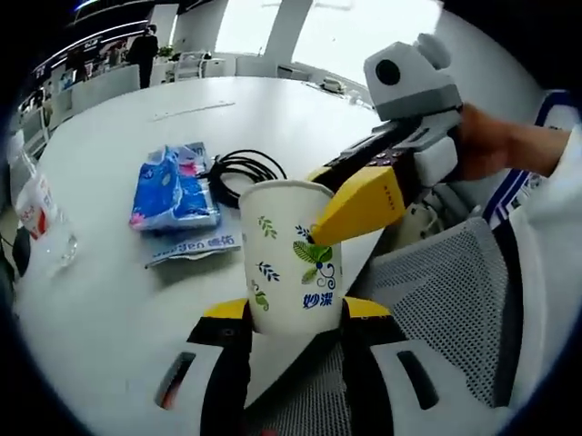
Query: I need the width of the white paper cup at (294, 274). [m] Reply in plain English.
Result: The span of the white paper cup at (294, 274) from edge to edge is 0.052m.
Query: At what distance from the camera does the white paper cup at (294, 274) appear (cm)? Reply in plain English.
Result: From the viewpoint of this photo, the white paper cup at (294, 274) is 8.9cm away.
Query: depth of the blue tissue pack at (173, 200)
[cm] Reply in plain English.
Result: In camera coordinates, the blue tissue pack at (173, 200) has a depth of 17.1cm.
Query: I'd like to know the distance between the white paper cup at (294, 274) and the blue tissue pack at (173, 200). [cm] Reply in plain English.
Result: The distance of the white paper cup at (294, 274) from the blue tissue pack at (173, 200) is about 15.8cm.
